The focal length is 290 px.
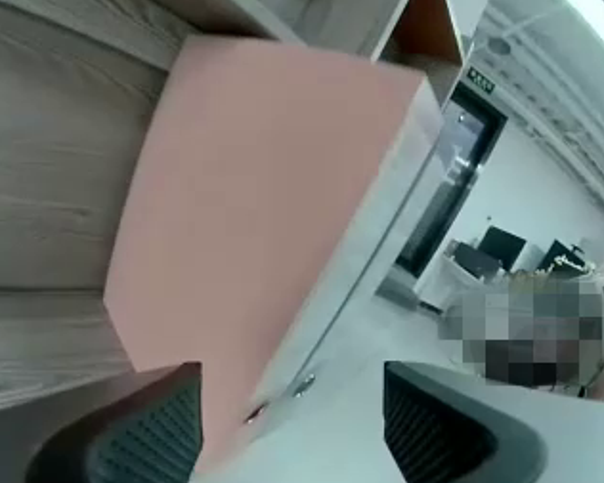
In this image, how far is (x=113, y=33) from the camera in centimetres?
18.6

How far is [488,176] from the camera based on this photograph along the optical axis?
10.694ft

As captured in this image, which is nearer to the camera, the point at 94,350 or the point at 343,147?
the point at 343,147

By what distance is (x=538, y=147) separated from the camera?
3140 mm

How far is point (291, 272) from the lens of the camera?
0.523ft

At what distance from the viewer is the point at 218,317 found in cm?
19.0

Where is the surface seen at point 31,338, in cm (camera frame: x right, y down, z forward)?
(-26.7, 10.0, 21.3)

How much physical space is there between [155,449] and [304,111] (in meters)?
0.167

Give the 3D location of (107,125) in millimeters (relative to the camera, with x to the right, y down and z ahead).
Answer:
(-190, -114, 237)

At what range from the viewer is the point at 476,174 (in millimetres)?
3226

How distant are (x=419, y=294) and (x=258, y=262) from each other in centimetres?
380.5

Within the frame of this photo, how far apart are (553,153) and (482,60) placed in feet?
5.764

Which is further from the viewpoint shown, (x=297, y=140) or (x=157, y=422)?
(x=297, y=140)

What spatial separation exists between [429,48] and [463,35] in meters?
0.077

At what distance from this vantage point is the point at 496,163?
3.212 m

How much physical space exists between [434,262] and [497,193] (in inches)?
48.50

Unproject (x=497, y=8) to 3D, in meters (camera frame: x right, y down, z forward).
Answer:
(1.554, -1.804, 1.621)

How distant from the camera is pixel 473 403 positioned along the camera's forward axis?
0.179 feet

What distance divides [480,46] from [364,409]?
331.2 cm

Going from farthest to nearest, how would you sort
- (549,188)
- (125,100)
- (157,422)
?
(549,188) > (125,100) > (157,422)

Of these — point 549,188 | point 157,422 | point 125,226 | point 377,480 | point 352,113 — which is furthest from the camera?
point 549,188

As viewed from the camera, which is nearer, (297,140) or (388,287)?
(297,140)

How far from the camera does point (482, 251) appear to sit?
297.1 cm
